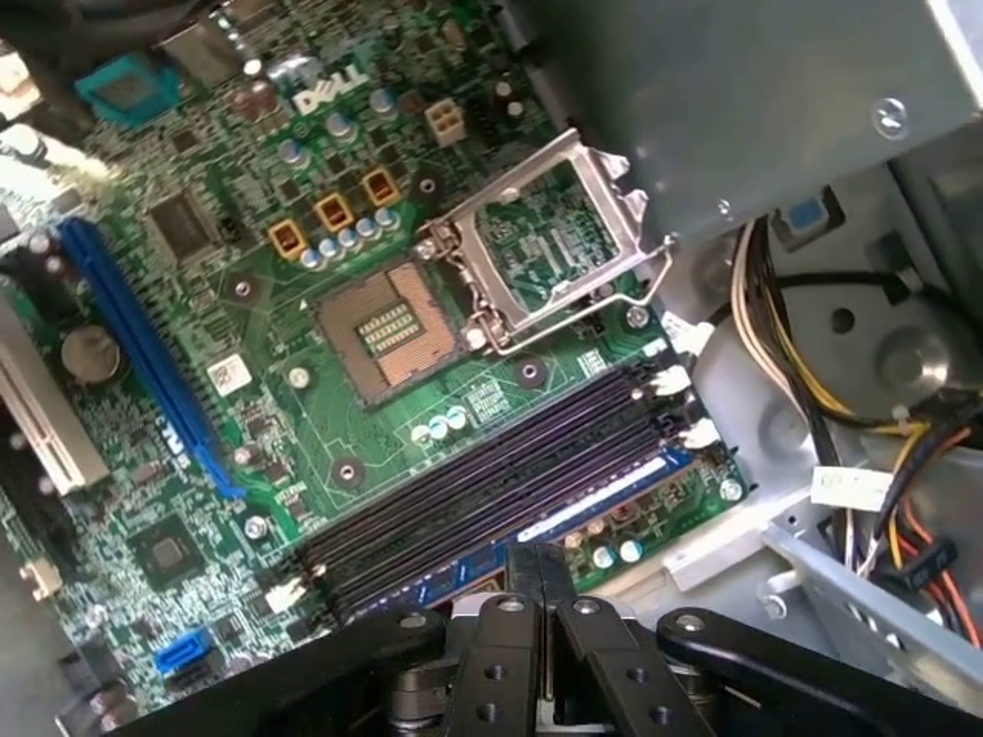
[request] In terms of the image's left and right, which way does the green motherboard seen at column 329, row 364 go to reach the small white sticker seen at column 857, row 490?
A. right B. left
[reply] A.
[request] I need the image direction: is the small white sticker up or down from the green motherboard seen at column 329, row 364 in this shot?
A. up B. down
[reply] B.
